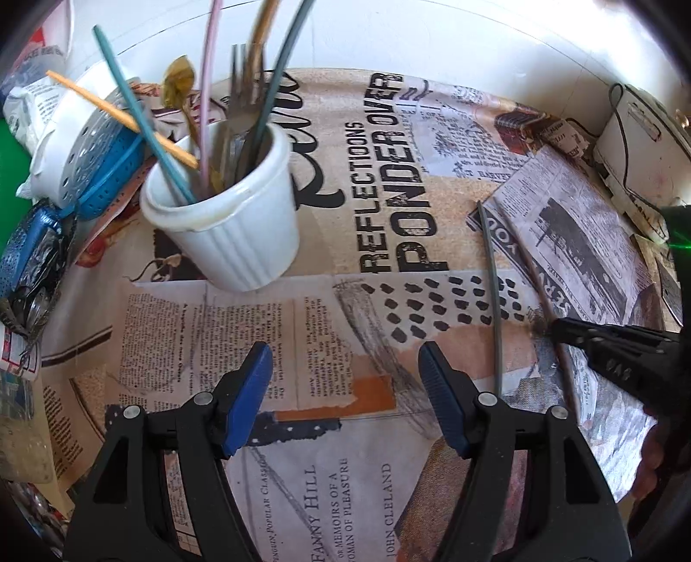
Tell me how far into the scene the table @ (328, 432) sits, measured from the camera. (in cm) 14.5
how much further is the spot at pixel (190, 327) than the spot at pixel (447, 483) from the cam
(in cm) 4.5
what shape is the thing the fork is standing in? it's a round cup that gets a bit narrower towards the bottom.
Roughly how much farther back than the ribbed white ceramic cup @ (228, 233) is the spot at pixel (235, 310)? (in cm) 5.8
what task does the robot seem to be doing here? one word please sorting
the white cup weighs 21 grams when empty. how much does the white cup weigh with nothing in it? 21 grams
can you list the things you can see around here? there's a white cup holding a fork, a spoon and some sticks, two more sticks lying on the printed covering, a white and a blue basket, a whitish box with a cord, and black gripper parts.
